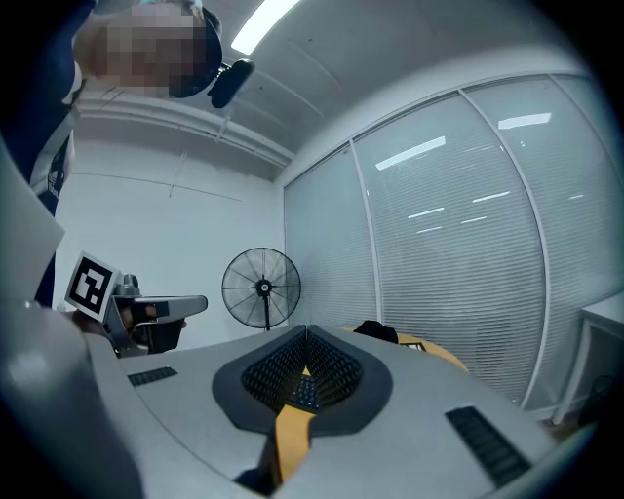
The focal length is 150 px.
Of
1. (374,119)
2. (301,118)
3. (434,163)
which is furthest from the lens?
(301,118)

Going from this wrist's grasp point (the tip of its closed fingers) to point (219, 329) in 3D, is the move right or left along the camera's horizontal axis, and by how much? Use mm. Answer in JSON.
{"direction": "left", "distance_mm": 925}

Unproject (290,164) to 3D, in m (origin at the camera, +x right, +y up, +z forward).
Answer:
(-0.322, 1.258, 1.990)

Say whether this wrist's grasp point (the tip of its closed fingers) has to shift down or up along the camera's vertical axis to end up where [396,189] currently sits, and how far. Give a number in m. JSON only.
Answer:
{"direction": "up", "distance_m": 0.499}

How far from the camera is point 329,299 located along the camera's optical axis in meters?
1.29

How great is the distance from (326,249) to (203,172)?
1.72m

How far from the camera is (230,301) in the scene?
1.23m

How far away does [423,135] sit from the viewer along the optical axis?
2.638ft

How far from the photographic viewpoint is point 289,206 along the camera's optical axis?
1.92 m

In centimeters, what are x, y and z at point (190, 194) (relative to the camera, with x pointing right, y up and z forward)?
(-134.0, 60.6, 130.3)

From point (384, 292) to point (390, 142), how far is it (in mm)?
1225

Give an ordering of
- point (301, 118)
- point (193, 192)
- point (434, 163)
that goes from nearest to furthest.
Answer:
1. point (434, 163)
2. point (193, 192)
3. point (301, 118)

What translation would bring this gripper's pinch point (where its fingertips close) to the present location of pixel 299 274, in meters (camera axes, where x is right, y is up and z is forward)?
(-0.127, -0.226, 1.505)

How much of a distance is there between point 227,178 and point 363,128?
1685 millimetres

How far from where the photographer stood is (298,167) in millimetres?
1849

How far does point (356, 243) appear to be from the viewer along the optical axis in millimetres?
1172

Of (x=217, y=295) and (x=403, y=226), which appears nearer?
(x=403, y=226)

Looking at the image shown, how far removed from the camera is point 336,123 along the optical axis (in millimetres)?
1443

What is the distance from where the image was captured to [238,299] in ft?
4.16

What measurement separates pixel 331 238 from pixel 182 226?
150.5 cm

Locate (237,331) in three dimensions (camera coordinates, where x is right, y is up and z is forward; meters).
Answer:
(-0.785, -0.873, 1.339)

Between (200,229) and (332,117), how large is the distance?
2.06m

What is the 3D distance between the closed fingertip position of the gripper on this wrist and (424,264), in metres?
1.00

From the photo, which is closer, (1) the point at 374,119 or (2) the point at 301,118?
(1) the point at 374,119

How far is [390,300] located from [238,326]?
1472 millimetres

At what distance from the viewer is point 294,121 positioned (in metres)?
1.85
